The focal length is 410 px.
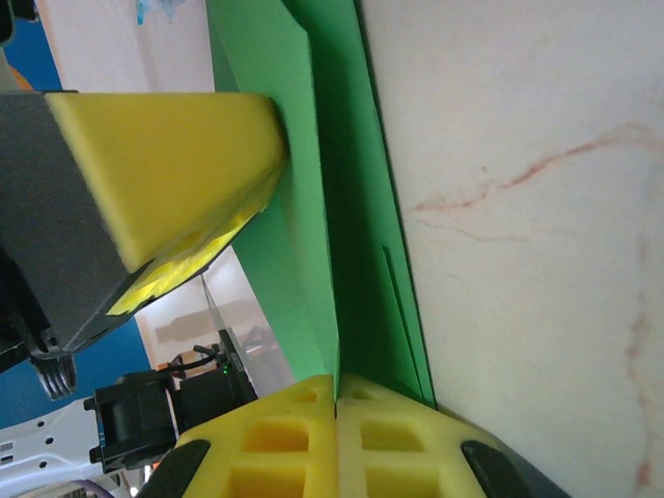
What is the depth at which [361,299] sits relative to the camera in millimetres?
89

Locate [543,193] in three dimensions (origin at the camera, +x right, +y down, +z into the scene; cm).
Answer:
(2.4, -0.6, 4.6)

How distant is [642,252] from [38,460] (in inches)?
17.75

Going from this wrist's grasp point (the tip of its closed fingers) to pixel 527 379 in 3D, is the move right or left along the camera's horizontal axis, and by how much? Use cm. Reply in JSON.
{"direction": "right", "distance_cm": 2.5}

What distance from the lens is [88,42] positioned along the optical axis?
0.583 meters

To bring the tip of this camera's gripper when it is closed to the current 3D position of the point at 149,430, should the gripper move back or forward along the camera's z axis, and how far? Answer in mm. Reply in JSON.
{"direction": "forward", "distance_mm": 291}

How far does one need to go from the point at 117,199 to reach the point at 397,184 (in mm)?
50

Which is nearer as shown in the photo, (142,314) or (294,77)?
(294,77)

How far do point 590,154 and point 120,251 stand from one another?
0.074 m

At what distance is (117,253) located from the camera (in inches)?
2.99

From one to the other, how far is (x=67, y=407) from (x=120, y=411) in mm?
46

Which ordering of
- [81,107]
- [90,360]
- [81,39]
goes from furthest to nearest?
[90,360] → [81,39] → [81,107]

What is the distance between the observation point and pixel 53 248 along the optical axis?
8.1 cm

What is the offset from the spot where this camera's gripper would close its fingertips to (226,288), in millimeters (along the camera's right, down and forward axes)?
(-100, 5, 297)

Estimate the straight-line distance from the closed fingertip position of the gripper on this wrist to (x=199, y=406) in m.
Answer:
0.373

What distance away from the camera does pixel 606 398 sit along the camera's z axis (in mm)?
45

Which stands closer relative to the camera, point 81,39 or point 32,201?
point 32,201

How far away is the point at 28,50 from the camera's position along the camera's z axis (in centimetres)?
55.6

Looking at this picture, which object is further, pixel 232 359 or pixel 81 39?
pixel 81 39

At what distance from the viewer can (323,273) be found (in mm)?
81

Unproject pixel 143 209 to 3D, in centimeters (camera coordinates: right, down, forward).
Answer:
(-3.4, -0.7, 7.4)

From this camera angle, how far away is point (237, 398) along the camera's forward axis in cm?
43.1

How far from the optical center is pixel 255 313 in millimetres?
262

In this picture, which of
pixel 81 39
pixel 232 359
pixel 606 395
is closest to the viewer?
pixel 606 395

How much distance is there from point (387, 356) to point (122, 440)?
1.252ft

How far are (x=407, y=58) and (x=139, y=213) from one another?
5.3 centimetres

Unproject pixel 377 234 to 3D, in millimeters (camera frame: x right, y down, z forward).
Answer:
(9, -3, 78)
